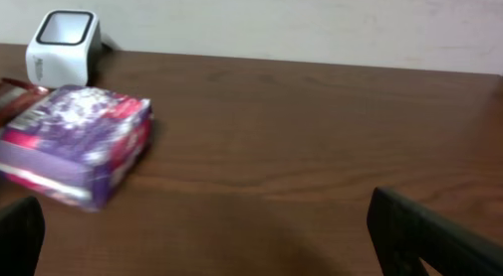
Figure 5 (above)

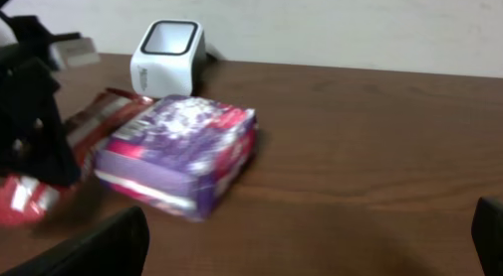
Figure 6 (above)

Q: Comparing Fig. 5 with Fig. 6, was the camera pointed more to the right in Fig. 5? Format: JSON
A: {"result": "yes"}
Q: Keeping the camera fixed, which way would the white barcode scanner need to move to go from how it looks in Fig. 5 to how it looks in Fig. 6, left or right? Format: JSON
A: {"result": "right"}
